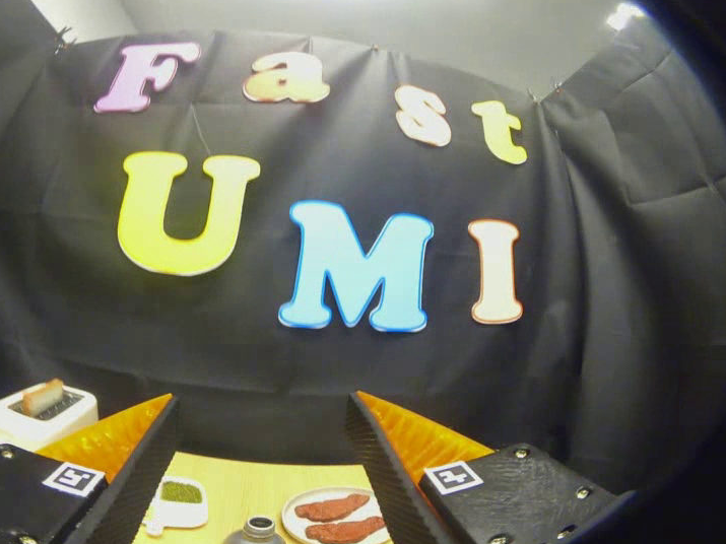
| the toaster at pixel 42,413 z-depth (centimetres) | 26 |
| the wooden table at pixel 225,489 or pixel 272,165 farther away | pixel 272,165 |
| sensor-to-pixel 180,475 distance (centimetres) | 43 |
